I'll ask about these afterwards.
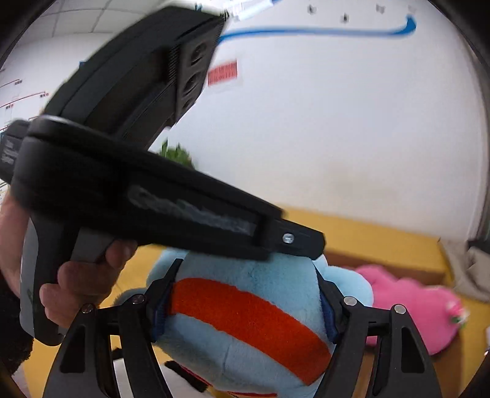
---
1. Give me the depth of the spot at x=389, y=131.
20.5 inches
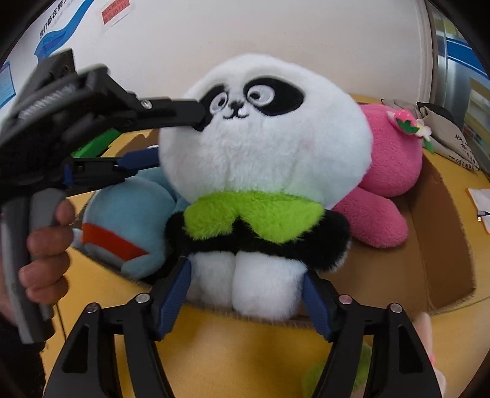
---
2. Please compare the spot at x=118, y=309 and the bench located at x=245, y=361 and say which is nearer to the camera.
the spot at x=118, y=309
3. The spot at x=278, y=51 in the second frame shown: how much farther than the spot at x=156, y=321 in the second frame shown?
18.2 inches
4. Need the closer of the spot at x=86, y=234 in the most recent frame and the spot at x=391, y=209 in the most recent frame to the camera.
the spot at x=86, y=234 in the most recent frame
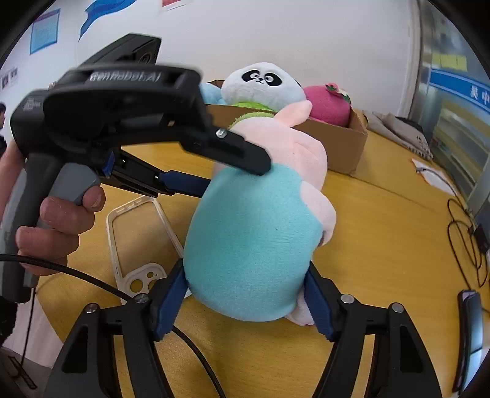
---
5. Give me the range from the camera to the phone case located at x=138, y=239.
7.4 inches
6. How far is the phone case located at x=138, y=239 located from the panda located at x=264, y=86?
12.4 inches
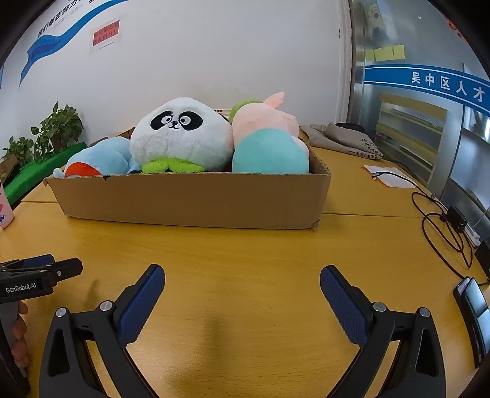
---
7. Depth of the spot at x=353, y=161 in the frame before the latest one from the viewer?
10.3 inches
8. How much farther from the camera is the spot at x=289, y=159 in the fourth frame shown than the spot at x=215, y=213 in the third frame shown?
3.6 inches
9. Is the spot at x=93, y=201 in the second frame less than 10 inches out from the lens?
yes
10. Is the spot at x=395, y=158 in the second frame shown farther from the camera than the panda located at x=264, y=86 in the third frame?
no
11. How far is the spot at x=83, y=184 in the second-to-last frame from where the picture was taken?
3.2 inches
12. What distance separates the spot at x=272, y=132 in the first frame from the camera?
32.5 inches
